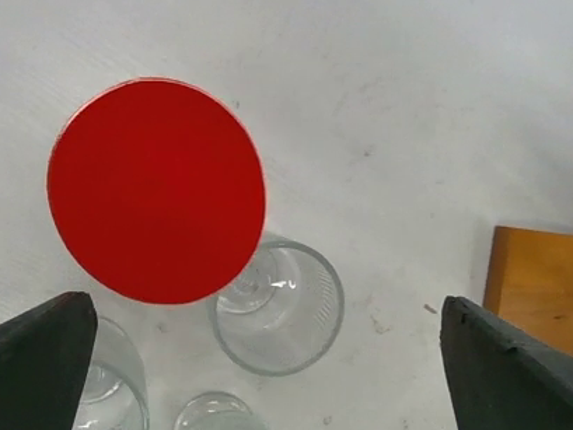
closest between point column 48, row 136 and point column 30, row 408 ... point column 30, row 408
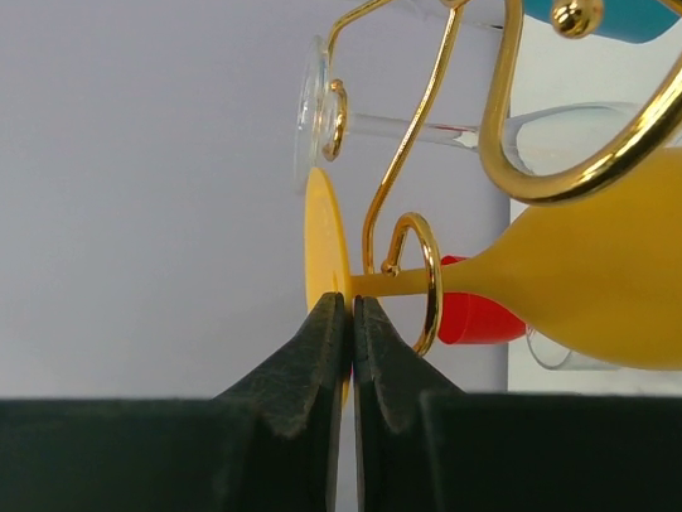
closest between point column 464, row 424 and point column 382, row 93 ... point column 464, row 424
